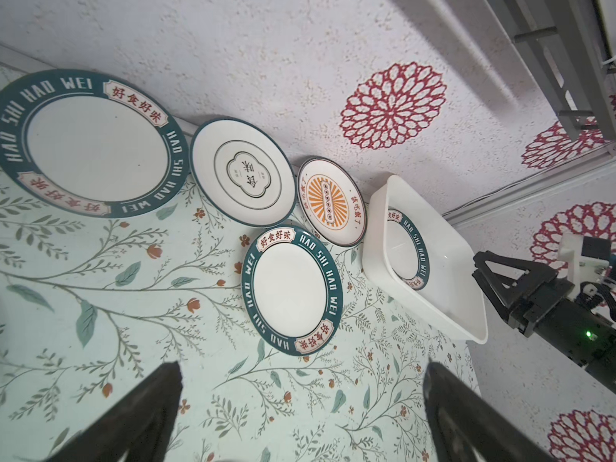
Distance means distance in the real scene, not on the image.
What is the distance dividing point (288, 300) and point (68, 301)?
250 mm

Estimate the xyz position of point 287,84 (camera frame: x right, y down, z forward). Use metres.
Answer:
(-0.031, -0.203, 0.378)

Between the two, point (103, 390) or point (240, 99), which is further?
point (240, 99)

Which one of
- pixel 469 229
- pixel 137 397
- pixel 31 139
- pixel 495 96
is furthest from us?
pixel 469 229

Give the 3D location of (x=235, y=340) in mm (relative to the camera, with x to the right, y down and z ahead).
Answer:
(-91, 128, 321)

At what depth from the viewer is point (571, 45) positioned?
0.218 m

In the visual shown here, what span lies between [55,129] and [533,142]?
0.789 m

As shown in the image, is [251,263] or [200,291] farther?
[251,263]

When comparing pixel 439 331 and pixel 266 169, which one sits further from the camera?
pixel 439 331

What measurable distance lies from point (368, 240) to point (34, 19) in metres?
0.539

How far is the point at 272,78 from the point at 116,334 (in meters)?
0.352

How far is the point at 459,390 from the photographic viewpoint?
3.00 inches

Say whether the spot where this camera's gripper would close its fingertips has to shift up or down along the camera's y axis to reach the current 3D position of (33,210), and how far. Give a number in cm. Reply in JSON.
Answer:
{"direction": "up", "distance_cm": 7.0}

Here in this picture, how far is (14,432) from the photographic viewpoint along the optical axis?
195mm

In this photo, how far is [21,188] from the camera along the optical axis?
0.804 ft

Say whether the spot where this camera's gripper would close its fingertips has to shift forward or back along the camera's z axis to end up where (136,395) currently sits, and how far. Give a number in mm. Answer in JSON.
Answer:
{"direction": "back", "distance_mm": 20}

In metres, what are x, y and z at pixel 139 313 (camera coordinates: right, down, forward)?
(-0.179, 0.082, 0.270)

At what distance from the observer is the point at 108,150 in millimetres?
303

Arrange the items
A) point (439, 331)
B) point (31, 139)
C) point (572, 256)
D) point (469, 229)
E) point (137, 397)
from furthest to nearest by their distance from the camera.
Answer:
1. point (469, 229)
2. point (439, 331)
3. point (572, 256)
4. point (31, 139)
5. point (137, 397)

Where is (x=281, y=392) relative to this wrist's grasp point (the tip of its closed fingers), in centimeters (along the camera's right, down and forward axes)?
(-3.1, 14.5, 24.0)

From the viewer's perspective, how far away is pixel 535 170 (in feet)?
2.058

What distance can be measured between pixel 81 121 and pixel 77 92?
3.4 cm

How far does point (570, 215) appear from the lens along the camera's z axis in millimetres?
605

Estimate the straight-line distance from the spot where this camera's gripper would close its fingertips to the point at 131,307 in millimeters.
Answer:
253

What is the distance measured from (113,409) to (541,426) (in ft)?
2.742

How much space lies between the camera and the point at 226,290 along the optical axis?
13.25 inches

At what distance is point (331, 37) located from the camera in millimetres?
325
